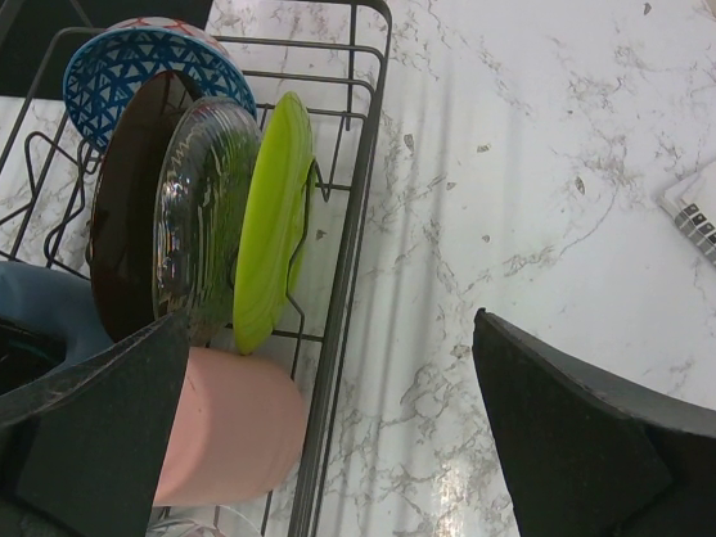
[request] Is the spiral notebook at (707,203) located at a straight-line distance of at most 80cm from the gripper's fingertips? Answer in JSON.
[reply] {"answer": true}
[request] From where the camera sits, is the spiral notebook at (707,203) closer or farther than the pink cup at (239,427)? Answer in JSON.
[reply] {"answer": "farther"}
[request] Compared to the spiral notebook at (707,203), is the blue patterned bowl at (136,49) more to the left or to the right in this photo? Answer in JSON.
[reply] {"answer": "left"}
